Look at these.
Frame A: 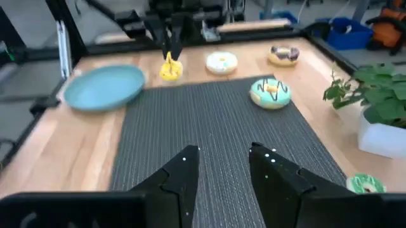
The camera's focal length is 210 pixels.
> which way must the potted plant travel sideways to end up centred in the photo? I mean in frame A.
left
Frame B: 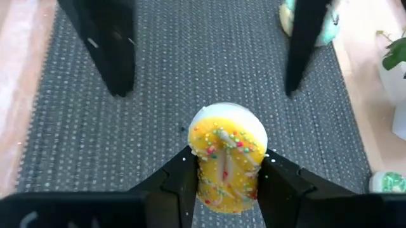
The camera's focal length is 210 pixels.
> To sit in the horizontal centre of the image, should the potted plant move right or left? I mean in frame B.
left
